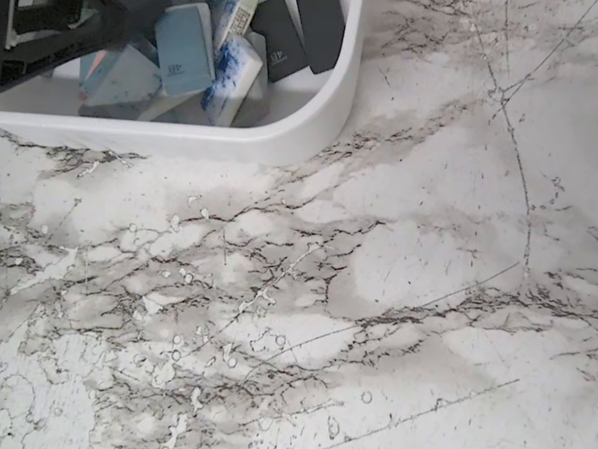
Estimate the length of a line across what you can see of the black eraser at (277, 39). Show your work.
Real span ≈ 4.7 cm
Edges: (264, 0), (290, 74)
Span in pixels = √((290 − 264)² + (74 − 0)²) = 78 px
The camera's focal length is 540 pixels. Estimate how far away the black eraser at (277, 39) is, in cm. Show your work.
Distance from the camera = focal length × real span ÷ span in pixels = 540 × 4.7 ÷ 78 = 32.5 cm
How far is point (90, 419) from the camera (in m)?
0.303
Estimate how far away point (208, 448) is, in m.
0.288
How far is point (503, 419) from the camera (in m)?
0.265
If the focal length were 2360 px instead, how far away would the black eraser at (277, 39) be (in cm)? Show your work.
Distance from the camera = focal length × real span ÷ span in pixels = 2360 × 4.7 ÷ 78 = 142.2 cm
